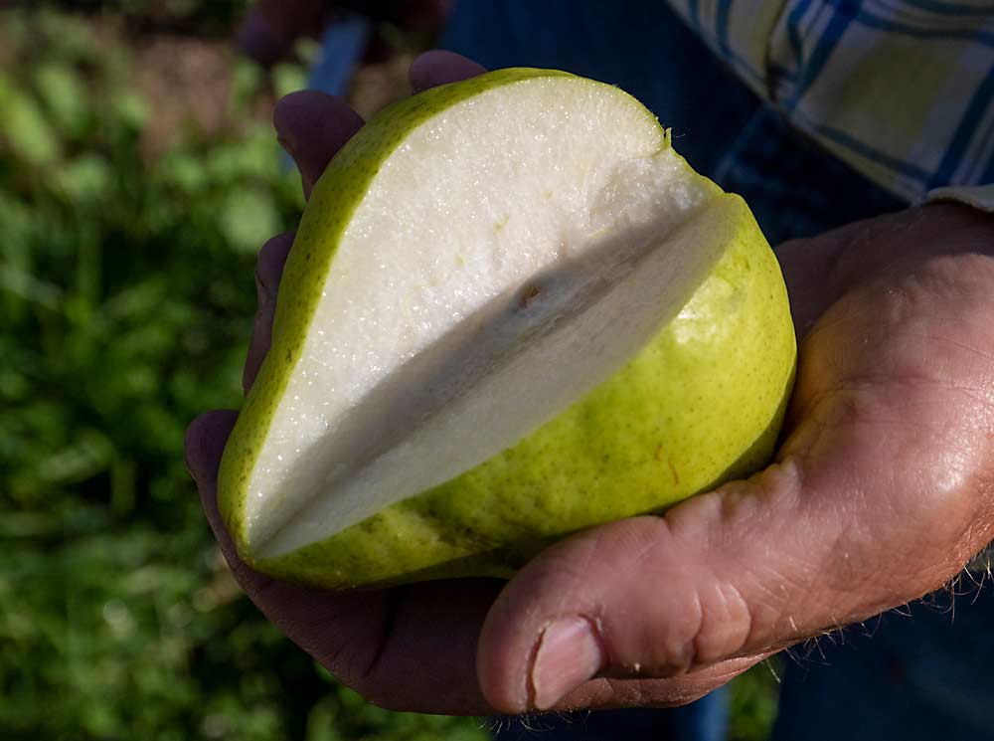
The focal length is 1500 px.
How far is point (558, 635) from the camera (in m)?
0.19
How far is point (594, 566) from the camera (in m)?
0.19
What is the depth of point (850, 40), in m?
0.25
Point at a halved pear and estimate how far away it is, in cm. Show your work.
Pixel: (501, 339)
Opposite edges: (227, 522), (736, 196)
Span in the image = sqrt((736 - 227)^2 + (522 - 196)^2) = 604 px
Real span: about 8.8 cm
Depth = focal length * real span / span in the image = 1500 * 8.8 / 604 = 21.9 cm
